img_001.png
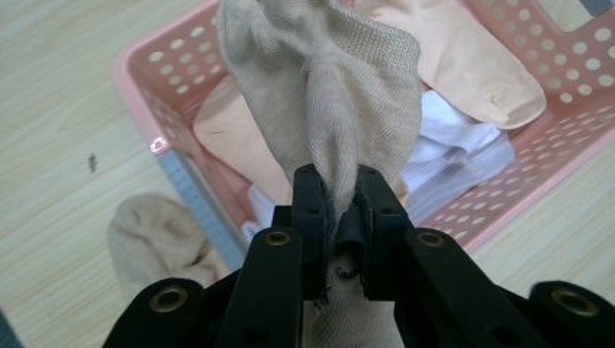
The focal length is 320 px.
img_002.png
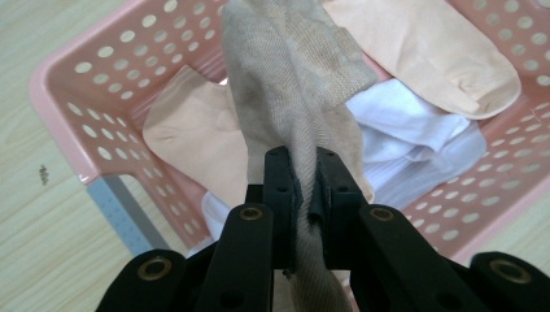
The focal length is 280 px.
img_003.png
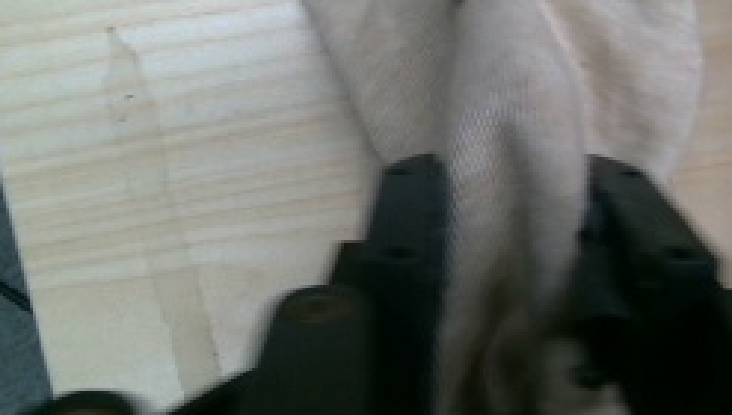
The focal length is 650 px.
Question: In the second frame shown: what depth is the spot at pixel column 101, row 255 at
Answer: 217 mm.

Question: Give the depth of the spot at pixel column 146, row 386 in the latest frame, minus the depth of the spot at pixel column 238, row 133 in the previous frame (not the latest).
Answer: -59 mm.

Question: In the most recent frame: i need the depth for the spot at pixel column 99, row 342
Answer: 156 mm.

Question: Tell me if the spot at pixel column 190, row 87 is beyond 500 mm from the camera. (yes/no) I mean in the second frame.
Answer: No.

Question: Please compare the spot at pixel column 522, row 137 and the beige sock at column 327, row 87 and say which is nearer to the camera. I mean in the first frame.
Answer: The beige sock at column 327, row 87.

